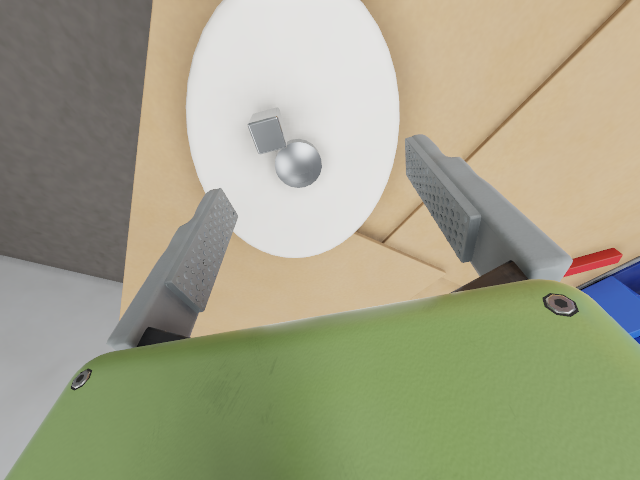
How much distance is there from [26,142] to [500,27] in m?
1.575

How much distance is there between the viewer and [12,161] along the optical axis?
104.3 centimetres

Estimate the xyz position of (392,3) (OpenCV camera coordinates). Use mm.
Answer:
(59, -191, 198)

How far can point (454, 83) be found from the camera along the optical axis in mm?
239

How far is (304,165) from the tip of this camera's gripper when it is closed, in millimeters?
87

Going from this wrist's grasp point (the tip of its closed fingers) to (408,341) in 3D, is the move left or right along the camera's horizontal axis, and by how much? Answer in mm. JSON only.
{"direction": "right", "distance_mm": 19}

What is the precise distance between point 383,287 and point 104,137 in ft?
4.098

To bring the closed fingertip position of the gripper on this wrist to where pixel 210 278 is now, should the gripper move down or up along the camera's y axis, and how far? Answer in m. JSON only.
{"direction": "down", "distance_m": 0.052}

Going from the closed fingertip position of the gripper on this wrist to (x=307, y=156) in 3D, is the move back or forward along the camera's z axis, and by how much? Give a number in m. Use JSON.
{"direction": "forward", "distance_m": 0.076}

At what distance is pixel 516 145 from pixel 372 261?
227mm

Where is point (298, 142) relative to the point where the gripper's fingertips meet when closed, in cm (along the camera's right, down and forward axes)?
(-1.5, -5.1, 7.2)

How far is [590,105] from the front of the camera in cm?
25.4

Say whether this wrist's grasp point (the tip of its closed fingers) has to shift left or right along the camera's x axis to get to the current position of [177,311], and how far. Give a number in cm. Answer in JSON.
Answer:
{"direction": "left", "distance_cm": 5.2}

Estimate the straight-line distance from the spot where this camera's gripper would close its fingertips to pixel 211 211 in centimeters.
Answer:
5.8

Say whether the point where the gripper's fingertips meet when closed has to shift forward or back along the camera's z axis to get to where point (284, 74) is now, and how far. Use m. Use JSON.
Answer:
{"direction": "forward", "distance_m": 0.049}

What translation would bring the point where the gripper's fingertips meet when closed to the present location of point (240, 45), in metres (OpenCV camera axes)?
(-0.054, -0.107, 0.036)

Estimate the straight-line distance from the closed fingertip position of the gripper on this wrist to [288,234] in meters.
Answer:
0.152

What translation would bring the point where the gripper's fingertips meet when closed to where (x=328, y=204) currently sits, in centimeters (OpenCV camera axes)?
(1.3, -0.5, 12.6)

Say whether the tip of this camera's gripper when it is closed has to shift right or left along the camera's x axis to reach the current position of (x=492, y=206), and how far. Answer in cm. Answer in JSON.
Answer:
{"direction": "right", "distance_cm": 5.7}

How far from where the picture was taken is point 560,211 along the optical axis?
0.351 m
